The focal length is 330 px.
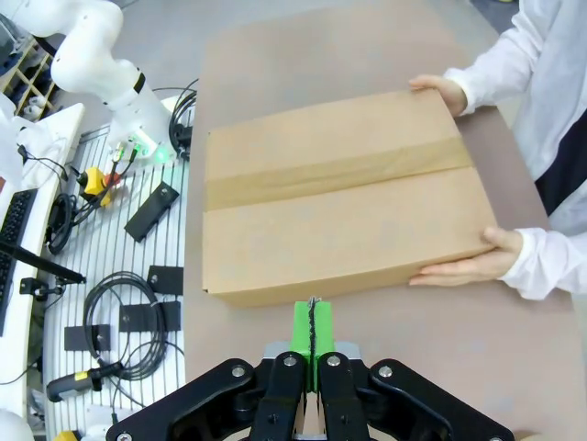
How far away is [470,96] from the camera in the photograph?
0.441 m

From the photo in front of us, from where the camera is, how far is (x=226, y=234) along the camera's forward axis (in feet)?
1.301

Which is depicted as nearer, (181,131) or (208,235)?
(208,235)

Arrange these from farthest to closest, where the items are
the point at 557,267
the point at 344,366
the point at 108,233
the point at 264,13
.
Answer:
the point at 264,13 > the point at 108,233 > the point at 557,267 > the point at 344,366

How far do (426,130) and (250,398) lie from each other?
409 mm

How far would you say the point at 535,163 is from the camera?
1.610 feet

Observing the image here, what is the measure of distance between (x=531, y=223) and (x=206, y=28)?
8.792 ft

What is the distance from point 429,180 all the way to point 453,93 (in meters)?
0.182

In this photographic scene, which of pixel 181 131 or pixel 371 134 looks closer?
pixel 371 134

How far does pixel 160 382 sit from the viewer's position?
58.6 centimetres

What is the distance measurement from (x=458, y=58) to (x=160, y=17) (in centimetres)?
305.1

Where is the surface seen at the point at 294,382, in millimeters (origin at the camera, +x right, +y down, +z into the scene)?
(0, 45, 92)

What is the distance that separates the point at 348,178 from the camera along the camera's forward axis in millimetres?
398

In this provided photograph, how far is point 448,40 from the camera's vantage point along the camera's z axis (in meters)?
0.610

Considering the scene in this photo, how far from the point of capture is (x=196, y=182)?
22.27 inches

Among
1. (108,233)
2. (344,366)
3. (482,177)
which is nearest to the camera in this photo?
(344,366)

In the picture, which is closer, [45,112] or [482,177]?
[482,177]

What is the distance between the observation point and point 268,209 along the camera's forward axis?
15.82 inches

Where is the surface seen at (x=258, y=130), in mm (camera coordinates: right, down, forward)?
(-52, -141, 459)

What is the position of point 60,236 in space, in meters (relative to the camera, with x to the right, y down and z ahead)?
(-0.620, 0.018, 0.731)

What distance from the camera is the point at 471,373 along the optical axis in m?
0.372

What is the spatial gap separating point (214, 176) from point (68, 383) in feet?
1.938

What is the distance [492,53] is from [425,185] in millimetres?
314
